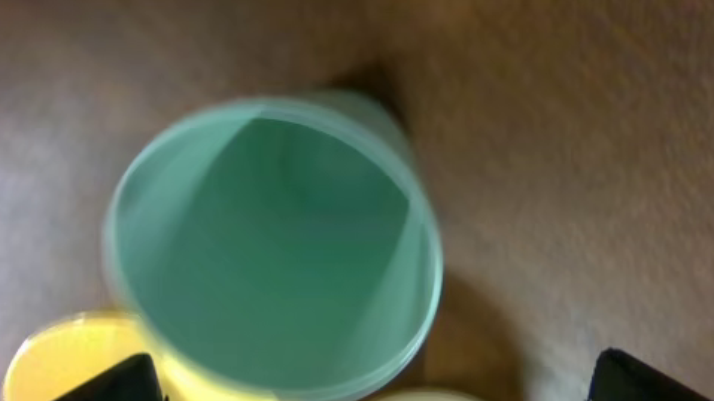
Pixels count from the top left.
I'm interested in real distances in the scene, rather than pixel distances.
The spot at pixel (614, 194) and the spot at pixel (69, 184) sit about two hundred twenty-one millimetres from each other.
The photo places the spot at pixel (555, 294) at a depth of one hundred ninety-four millimetres.
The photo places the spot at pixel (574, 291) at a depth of one hundred ninety-two millimetres.
